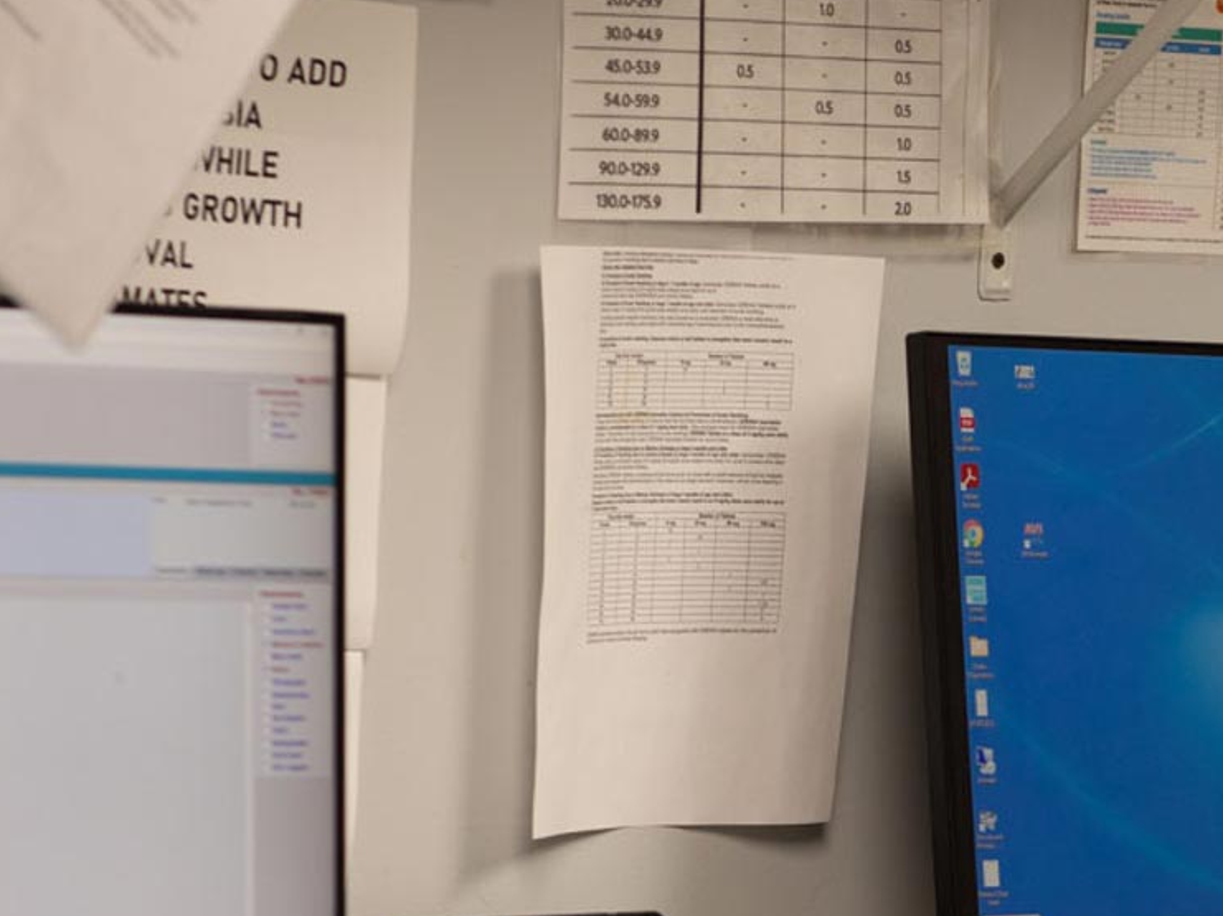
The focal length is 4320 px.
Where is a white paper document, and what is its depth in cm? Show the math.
Location: (698, 533)
Endpoints: (674, 821), (718, 256)
Apparent span = √((718 − 674)² + (821 − 256)²) = 567 px
Physical span ≈ 28.6 cm
Depth = focal length × physical span / apparent span = 4320 × 28.6 / 567 = 217.9 cm
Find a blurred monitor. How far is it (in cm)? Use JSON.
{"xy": [60, 680], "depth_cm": 179.3}
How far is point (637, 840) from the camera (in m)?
2.188
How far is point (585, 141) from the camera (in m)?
2.145
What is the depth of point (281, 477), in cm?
184.4
